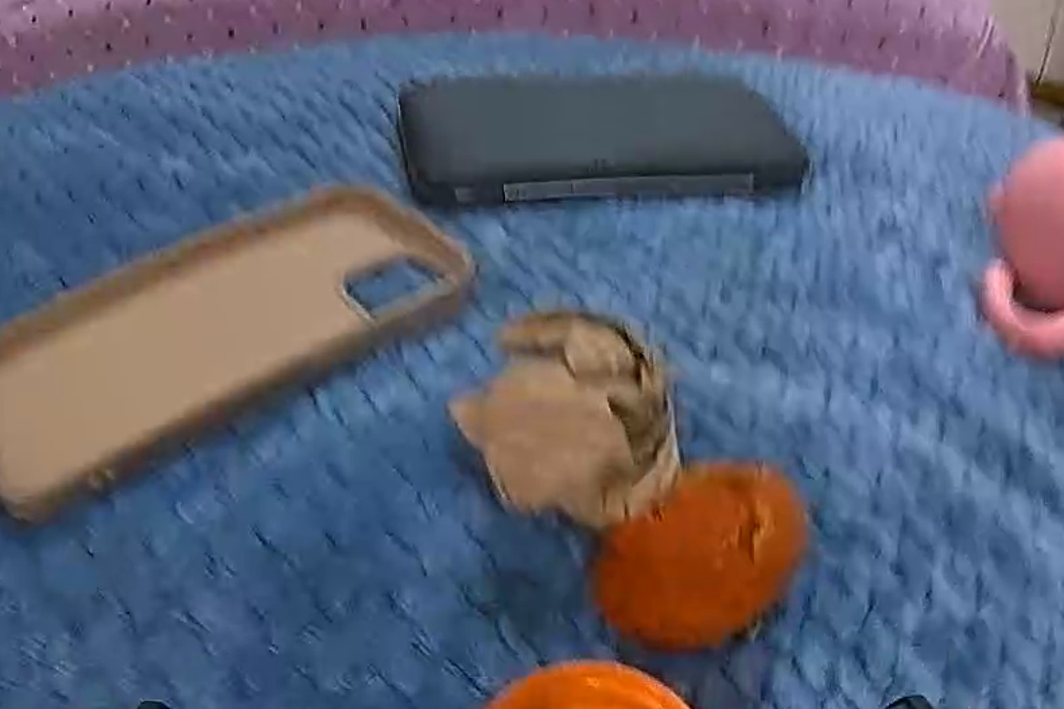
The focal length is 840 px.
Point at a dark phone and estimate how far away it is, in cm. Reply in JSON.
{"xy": [600, 136], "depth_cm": 29.3}
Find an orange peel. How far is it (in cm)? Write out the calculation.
Location: (698, 554)
Endpoints: (616, 631), (795, 487)
Size in the image = √((795 - 616)² + (631 - 487)²) = 230 px
True size ≈ 4.5 cm
Distance from the camera = focal length · true size / size in the image = 840 · 4.5 / 230 = 16.4 cm
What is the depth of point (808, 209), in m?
0.292
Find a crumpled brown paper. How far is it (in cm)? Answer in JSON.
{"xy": [577, 413], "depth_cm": 15.9}
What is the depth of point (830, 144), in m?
0.329
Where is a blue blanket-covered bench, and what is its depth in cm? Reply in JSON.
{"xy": [1001, 565], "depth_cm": 17.9}
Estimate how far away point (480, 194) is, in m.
0.275
